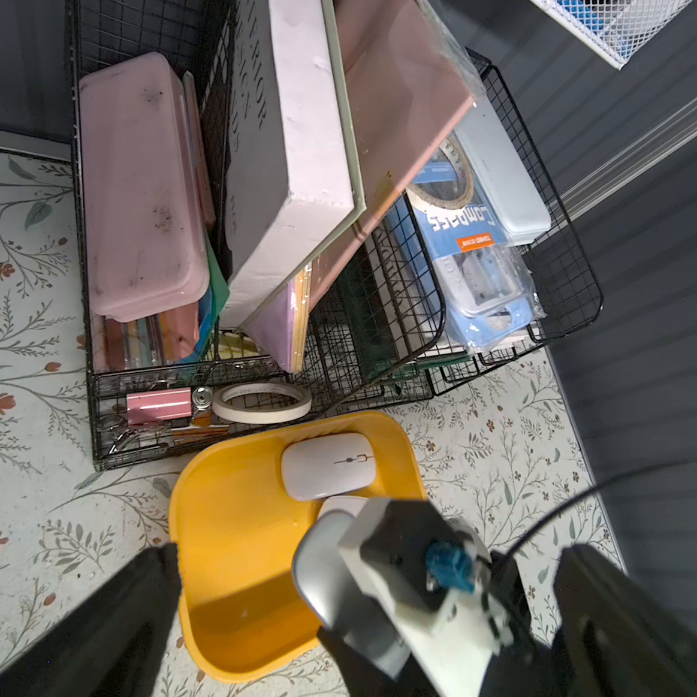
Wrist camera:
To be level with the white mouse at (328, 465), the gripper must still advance 251 millimetres.
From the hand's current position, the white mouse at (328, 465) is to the left.
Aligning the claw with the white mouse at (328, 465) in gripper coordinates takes 33 millimetres left and 210 millimetres down.
